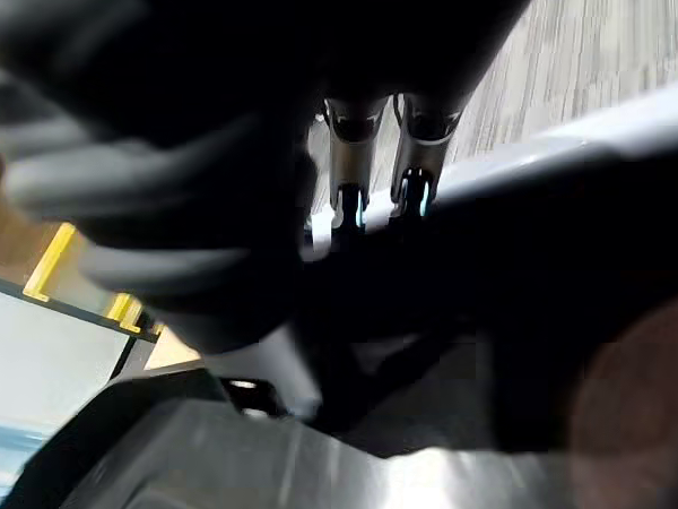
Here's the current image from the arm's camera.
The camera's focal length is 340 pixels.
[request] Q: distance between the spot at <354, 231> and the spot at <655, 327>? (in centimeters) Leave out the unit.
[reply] 9.2
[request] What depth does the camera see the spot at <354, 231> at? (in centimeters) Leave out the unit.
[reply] 12.8
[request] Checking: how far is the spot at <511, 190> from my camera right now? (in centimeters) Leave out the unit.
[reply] 11.4
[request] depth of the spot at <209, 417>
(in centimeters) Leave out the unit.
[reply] 16.3
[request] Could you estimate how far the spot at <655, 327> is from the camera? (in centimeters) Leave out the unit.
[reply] 9.6
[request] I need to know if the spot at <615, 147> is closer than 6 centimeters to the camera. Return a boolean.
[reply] False
